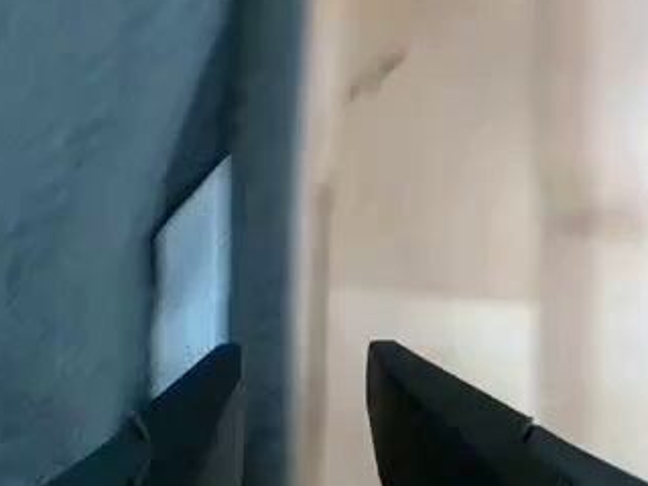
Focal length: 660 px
From this vantage point, how far off is the surface at column 389, row 409 in cm?
The camera is 9.3 cm from the surface at column 389, row 409.
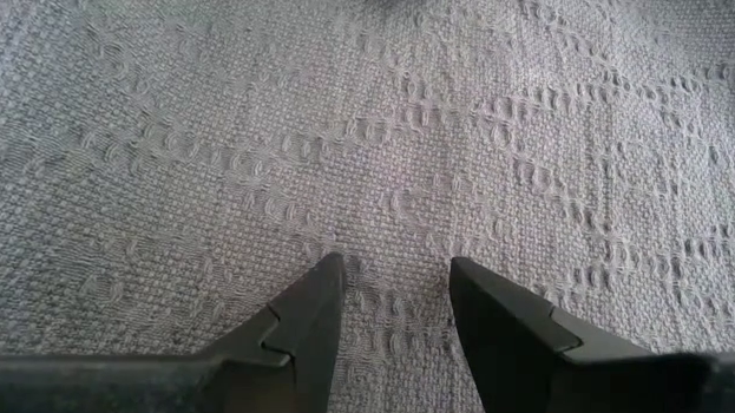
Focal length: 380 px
From this vantage point, how far off is the surface at column 608, row 74 in cm?
The camera is 14.9 cm from the surface at column 608, row 74.
